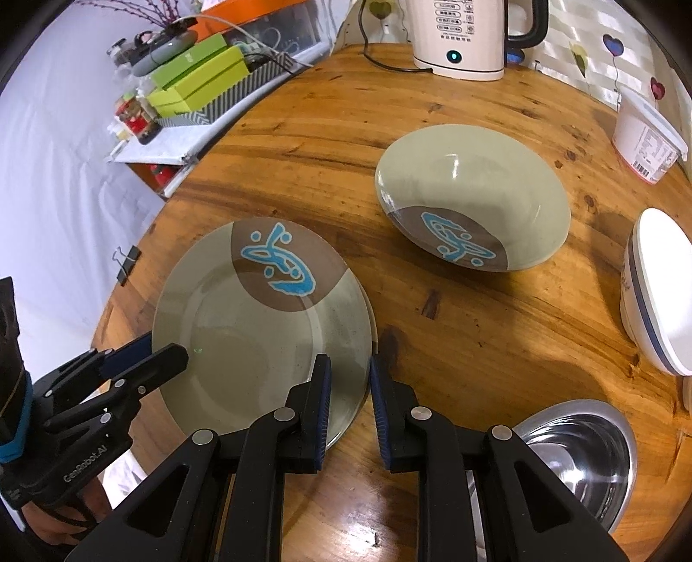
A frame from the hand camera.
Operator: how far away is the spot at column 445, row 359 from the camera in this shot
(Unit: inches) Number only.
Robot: 5.6
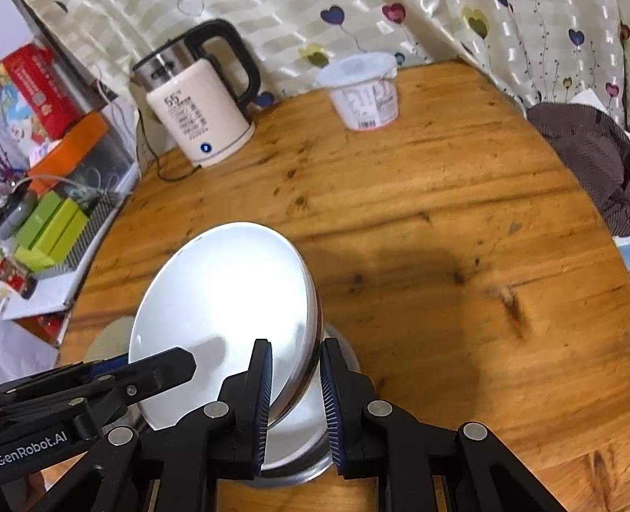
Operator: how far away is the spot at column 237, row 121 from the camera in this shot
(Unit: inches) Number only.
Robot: 20.2
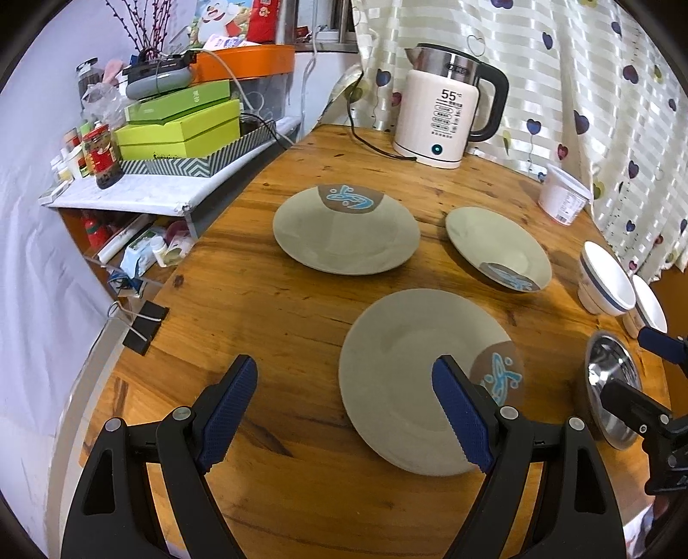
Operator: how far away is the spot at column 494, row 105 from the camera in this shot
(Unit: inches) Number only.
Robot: 14.4
